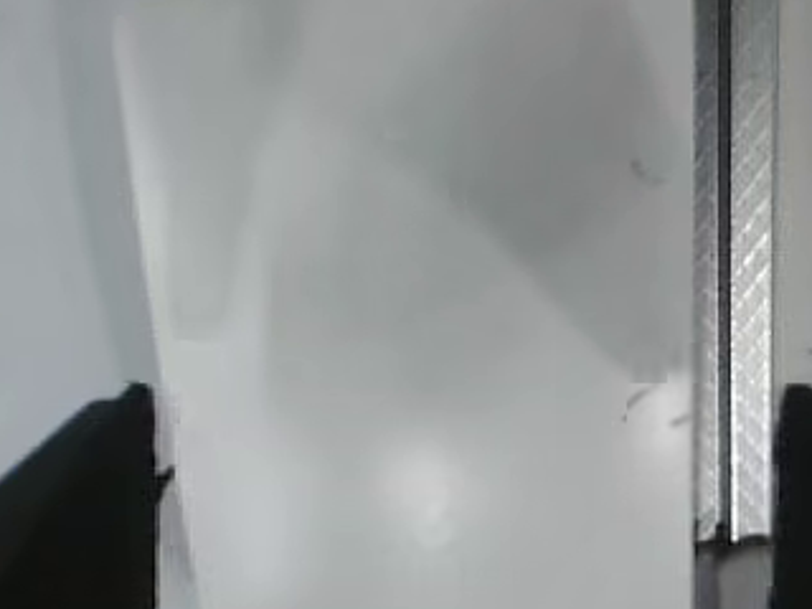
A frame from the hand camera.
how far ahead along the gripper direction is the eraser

approx. 1.9 centimetres

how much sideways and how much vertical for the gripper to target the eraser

left 0.3 centimetres and up 0.4 centimetres

